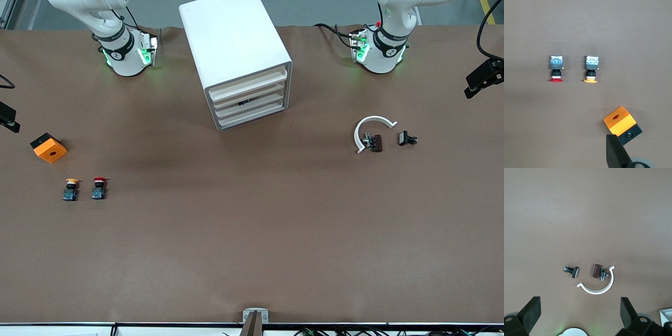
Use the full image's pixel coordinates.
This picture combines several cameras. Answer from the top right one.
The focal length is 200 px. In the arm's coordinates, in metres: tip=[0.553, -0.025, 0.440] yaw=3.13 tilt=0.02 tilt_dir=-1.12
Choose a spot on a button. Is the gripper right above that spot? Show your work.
Button: pixel (557, 69)
Going straight down, the gripper lands at: (556, 71)
Gap right in the image ~ 0.002 m
Gap up in the image ~ 0.005 m
Image right, in the arm's axes = (cos(yaw), sin(yaw)) = (cos(3.13), sin(3.13)) = (-1.000, 0.012)
Image up, in the arm's axes = (-sin(yaw), cos(yaw)) = (-0.012, -1.000)
Move = gap right * image right + gap up * image up = 0.002 * (-1.000, 0.012) + 0.005 * (-0.012, -1.000) = (-0.002, -0.005) m
Goal = tip + move = (0.553, -0.025) + (-0.002, -0.005) = (0.551, -0.030) m
Length of the move = sqrt((-0.002)**2 + (-0.005)**2) = 0.005 m
Lined up (within 0.02 m)? 0.005 < 0.02, so yes
